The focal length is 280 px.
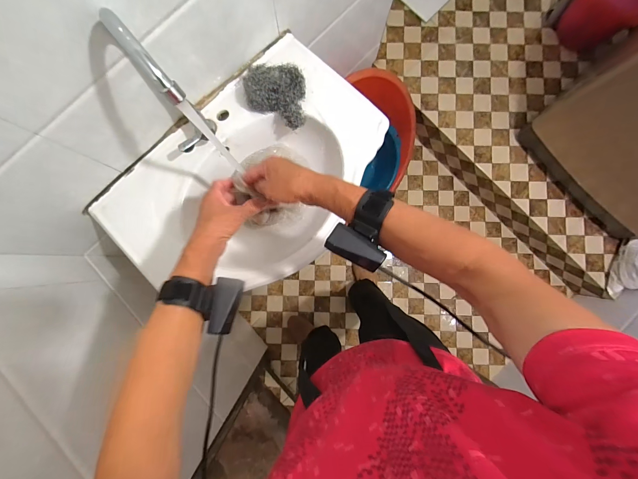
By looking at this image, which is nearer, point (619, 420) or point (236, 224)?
point (619, 420)

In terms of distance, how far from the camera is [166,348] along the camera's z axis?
12.11 inches

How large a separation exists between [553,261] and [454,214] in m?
0.437

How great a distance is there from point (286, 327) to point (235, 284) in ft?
3.268

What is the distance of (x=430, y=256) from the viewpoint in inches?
12.26

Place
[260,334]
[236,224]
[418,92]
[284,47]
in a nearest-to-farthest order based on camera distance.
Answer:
1. [236,224]
2. [284,47]
3. [418,92]
4. [260,334]

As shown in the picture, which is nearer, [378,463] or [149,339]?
[378,463]

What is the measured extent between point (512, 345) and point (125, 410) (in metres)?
0.349

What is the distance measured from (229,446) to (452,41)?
80.27 inches

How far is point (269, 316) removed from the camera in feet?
4.245

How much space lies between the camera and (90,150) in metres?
0.494

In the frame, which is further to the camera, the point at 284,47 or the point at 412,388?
the point at 284,47

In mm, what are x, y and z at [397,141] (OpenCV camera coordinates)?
(324, -405, 1161)

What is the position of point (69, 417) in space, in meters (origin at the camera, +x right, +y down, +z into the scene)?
(-0.367, 0.261, 0.411)

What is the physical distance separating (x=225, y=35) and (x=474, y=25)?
1173mm

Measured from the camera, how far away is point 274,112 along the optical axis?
60.3 centimetres

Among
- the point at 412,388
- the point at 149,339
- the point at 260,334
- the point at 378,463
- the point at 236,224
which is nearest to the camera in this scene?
the point at 378,463

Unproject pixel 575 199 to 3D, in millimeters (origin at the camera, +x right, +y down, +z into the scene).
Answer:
(990, -156, 1079)

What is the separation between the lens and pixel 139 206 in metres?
0.594

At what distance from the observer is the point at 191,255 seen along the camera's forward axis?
359 millimetres

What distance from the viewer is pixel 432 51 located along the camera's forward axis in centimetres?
114.6

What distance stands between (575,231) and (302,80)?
1200mm

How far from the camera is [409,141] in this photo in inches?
46.35
